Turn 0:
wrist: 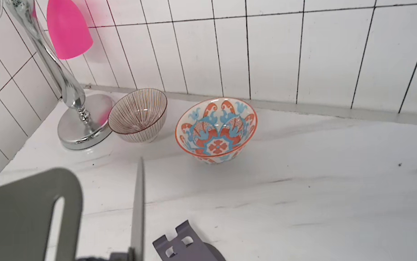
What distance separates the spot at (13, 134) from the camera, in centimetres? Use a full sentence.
From the viewpoint of this photo, the spot at (13, 134) is 70.2 centimetres away.
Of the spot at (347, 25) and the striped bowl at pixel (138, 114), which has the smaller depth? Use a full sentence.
Comparing how far the spot at (347, 25) and the striped bowl at pixel (138, 114) are from the camera, the nearer is the spot at (347, 25).
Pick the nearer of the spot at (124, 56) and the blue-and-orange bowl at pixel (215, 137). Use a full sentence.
Weighing the spot at (124, 56) against the blue-and-orange bowl at pixel (215, 137) for camera distance, the nearer is the blue-and-orange bowl at pixel (215, 137).
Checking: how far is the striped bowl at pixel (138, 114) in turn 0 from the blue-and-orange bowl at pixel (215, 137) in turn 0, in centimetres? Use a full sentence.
The Euclidean distance from the striped bowl at pixel (138, 114) in turn 0 to the blue-and-orange bowl at pixel (215, 137) in turn 0 measures 15.8 centimetres.
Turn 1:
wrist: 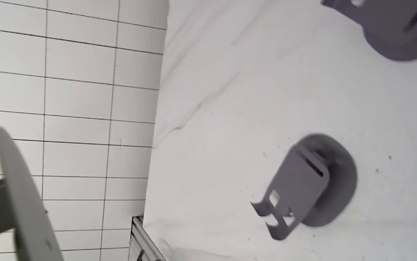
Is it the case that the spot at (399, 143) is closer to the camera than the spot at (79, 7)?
yes
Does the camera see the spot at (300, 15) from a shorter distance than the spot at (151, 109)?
yes
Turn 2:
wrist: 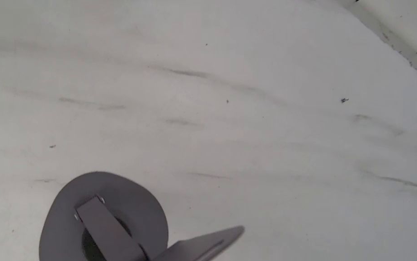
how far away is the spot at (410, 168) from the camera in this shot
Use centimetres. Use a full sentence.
The z-distance from the camera to the spot at (410, 168) is 32.2 centimetres.
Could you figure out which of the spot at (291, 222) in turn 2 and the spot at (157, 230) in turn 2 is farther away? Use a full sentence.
From the camera's viewpoint, the farther of the spot at (291, 222) in turn 2 and the spot at (157, 230) in turn 2 is the spot at (291, 222) in turn 2.
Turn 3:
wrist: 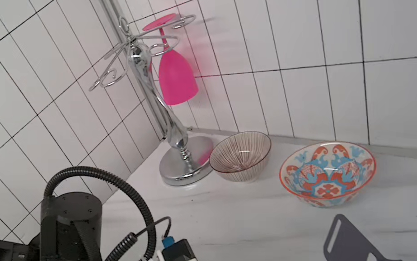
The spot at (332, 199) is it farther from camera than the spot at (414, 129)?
no
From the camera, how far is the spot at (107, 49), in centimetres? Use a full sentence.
The camera is separated from the spot at (107, 49) by 83.5 centimetres.
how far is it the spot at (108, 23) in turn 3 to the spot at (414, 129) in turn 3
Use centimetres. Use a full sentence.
The segment joining the spot at (108, 23) in turn 3 and the spot at (414, 129) in turn 3 has a length of 68.2 centimetres.
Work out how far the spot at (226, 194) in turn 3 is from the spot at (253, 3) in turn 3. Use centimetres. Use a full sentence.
Measured in 3D, the distance from the spot at (226, 194) in turn 3 to the spot at (253, 3) in turn 3 is 33.1 centimetres.
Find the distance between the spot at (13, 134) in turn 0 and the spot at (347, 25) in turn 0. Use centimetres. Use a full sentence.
The 3D distance between the spot at (13, 134) in turn 0 and the spot at (347, 25) in turn 0 comes to 71.4 centimetres.
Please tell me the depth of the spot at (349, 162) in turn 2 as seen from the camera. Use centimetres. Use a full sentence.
The camera sees the spot at (349, 162) in turn 2 at a depth of 29.3 centimetres.
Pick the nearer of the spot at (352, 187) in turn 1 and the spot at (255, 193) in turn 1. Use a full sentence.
Of the spot at (255, 193) in turn 1 and the spot at (352, 187) in turn 1, the one nearer the lens is the spot at (352, 187) in turn 1.
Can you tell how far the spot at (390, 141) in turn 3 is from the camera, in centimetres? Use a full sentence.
The camera is separated from the spot at (390, 141) in turn 3 by 62.9 centimetres.
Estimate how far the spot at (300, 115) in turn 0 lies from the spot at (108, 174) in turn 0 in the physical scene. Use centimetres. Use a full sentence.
Measured in 3D, the distance from the spot at (108, 174) in turn 0 to the spot at (300, 115) in turn 0 is 32.7 centimetres.
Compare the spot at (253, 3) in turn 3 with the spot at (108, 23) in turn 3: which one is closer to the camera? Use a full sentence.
From the camera's viewpoint, the closer of the spot at (253, 3) in turn 3 and the spot at (108, 23) in turn 3 is the spot at (253, 3) in turn 3.
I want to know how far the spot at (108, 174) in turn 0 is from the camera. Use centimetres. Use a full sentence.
Looking through the camera, the spot at (108, 174) in turn 0 is about 51.8 centimetres away.
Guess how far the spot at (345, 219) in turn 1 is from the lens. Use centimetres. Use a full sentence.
Relative to the camera, the spot at (345, 219) in turn 1 sits at a depth of 31.9 centimetres.
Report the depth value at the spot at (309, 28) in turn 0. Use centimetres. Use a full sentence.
The range from the camera to the spot at (309, 28) in turn 0 is 51.9 centimetres.
